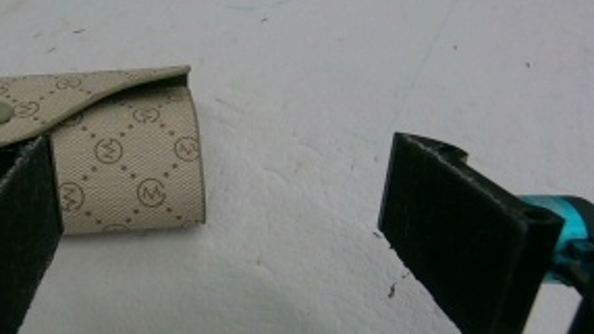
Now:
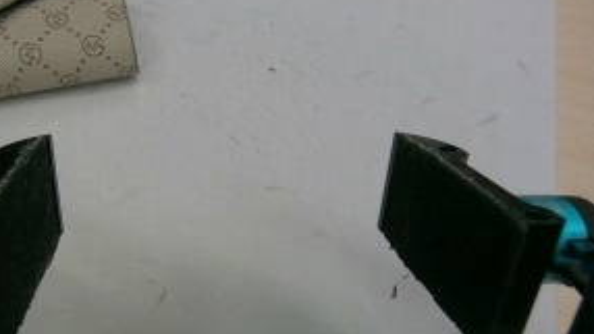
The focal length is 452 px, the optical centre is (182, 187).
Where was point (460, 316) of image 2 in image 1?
on the gripper
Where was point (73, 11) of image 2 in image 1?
[131, 140]
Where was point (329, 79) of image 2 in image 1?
hidden
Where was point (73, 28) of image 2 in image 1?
[129, 165]
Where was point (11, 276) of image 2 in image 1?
on the gripper
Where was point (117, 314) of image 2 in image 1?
out of view
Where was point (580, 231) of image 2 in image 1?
on the gripper
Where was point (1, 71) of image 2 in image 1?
hidden
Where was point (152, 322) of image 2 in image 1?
out of view
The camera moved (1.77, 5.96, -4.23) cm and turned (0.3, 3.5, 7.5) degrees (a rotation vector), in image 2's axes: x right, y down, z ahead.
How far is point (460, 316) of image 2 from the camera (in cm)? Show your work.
In image 1: it moves with the camera, so can't triangulate
Estimated depth: about 8.3 cm
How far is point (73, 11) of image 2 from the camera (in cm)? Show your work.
In image 1: (131, 140)
Lens distortion: small
With the camera's turn undone = (131, 140) rotated by (-0.3, -3.5, -7.5) degrees = (97, 151)
Shift in y = 151 - 11 = 140 px
Pixels from centre = 151 - 187 = -36 px
Depth = (focal length * move down - pixels from centre * move ahead) / shift = (452 * 5.96 - (-36) * (-4.23)) / 140 = (2693.92 - 152.28) / 140 = 2541.64 / 140 = 18.2 cm
